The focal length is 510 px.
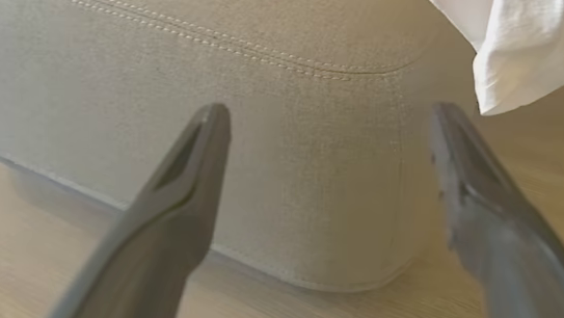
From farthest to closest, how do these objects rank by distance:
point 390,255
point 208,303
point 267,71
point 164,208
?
point 208,303, point 390,255, point 267,71, point 164,208

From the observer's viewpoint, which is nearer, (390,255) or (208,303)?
(390,255)

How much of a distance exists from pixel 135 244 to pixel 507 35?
22.0 cm

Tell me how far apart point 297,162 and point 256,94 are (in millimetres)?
59

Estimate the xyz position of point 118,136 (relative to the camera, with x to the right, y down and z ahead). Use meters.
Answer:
(-0.137, -0.021, 0.454)

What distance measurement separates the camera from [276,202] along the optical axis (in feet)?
1.36

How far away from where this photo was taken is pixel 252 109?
1.213 ft

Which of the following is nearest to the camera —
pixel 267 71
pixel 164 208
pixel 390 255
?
pixel 164 208

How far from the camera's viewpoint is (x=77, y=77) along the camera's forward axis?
433 millimetres

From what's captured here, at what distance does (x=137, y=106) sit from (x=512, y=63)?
28.8 cm

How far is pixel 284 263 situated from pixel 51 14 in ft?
0.93

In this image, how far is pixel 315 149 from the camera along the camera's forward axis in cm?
36.9

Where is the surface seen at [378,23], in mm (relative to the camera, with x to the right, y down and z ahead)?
(70, -98, 360)

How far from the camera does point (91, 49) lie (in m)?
0.41

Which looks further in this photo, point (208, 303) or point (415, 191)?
point (208, 303)

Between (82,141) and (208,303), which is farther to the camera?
(208,303)

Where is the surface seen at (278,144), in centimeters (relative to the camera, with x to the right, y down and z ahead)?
(-0.3, -1.1, 37.6)

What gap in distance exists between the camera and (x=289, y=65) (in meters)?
0.35

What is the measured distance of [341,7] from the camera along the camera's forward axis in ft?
1.19

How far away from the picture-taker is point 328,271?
46.2cm

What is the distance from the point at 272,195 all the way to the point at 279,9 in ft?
0.47

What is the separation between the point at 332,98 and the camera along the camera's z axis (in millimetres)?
351

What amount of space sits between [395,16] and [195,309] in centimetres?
39.2
